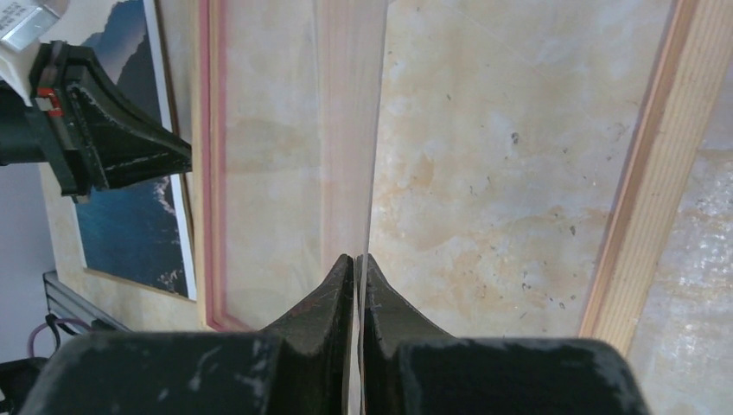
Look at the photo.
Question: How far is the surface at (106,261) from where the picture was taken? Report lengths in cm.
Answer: Roughly 50.7 cm.

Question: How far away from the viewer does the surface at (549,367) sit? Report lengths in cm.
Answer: Roughly 3.2 cm.

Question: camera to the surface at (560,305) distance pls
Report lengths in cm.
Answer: Roughly 20.2 cm.

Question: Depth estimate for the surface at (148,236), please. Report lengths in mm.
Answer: Roughly 431 mm.

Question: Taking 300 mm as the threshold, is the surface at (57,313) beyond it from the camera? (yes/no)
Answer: Yes.

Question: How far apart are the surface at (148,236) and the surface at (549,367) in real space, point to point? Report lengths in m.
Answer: Roughly 0.482 m.

